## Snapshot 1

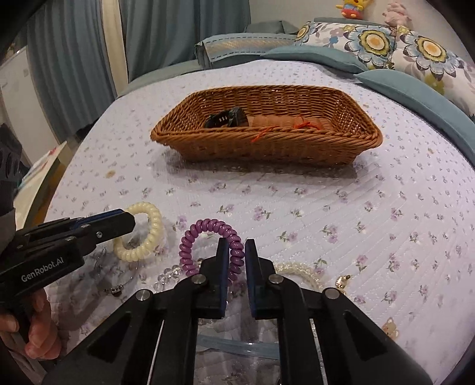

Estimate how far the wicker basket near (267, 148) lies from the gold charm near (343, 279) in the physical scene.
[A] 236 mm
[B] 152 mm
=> [B]
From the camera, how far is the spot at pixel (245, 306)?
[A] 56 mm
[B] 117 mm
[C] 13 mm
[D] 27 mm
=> [B]
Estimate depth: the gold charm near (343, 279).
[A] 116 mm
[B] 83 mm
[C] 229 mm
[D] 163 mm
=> [A]
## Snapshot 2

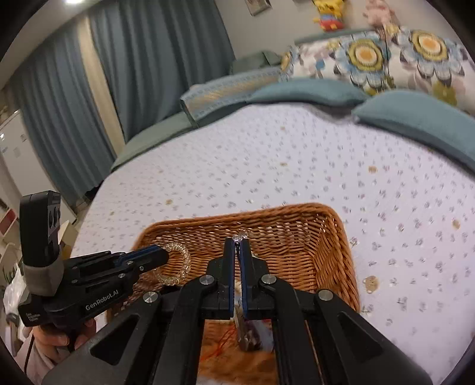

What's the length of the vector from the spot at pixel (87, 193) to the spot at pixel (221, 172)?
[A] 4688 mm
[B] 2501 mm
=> [B]
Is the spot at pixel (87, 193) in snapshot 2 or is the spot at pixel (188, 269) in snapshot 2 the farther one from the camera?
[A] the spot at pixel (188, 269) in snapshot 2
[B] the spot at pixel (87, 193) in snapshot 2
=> [B]
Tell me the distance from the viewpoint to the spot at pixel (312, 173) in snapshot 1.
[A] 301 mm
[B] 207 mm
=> [B]
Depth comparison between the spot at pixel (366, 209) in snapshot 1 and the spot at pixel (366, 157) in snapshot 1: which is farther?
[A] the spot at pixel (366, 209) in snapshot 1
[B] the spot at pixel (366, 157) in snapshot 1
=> [B]
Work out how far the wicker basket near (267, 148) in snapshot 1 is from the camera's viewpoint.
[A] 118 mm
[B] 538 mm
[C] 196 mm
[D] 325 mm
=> [C]
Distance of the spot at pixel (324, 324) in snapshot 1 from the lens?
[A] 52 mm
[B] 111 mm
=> [A]
